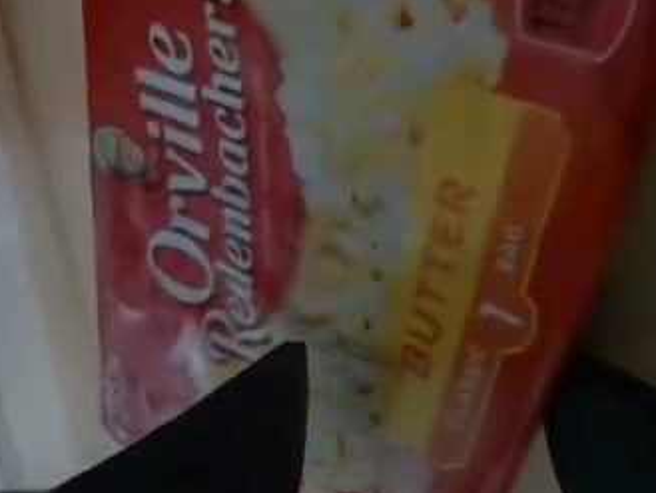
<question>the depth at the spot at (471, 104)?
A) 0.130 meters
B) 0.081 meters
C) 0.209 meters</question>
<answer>B</answer>
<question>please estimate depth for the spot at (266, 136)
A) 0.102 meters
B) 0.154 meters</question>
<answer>A</answer>
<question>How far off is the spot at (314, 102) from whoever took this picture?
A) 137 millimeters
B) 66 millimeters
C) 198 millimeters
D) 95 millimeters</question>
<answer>D</answer>
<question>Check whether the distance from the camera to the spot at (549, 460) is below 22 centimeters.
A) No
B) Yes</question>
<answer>B</answer>
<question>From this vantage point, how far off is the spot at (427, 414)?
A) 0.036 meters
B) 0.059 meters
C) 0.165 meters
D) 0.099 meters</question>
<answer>D</answer>
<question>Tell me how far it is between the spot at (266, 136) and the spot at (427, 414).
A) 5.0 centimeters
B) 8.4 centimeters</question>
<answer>A</answer>
